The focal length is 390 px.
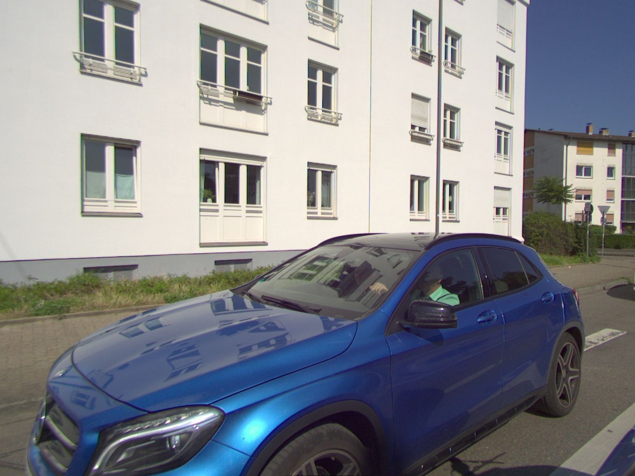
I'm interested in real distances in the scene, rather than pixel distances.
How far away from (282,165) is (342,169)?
210 cm

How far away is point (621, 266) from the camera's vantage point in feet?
53.5

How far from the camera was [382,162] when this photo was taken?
12.9 m

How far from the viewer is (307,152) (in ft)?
36.6

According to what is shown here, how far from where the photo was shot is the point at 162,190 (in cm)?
893

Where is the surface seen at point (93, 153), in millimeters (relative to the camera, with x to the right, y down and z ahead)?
(-6066, -2195, 10823)

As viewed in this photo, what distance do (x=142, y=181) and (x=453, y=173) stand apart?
11.3m

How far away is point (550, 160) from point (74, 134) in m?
54.7

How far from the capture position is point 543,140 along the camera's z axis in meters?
50.6

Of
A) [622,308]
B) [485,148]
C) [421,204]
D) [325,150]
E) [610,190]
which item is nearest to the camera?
[622,308]

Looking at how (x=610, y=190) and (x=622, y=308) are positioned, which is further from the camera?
(x=610, y=190)

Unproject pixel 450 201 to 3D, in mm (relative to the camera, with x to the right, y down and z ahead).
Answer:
(5258, -1390, 15421)

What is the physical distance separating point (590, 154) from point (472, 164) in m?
42.3

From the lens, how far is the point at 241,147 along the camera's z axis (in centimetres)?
1000

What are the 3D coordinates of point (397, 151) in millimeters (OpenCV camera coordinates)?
(2759, -2832, 13368)

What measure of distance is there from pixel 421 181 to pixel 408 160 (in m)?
1.55

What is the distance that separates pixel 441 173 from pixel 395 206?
285 centimetres

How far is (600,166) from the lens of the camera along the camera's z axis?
157ft

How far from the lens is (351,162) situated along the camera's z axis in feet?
39.8

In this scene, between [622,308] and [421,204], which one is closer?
[622,308]

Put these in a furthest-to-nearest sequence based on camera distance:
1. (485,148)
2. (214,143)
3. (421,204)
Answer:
(485,148)
(421,204)
(214,143)

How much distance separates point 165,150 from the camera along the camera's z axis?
8943 mm

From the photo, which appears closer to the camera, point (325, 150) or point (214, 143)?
point (214, 143)
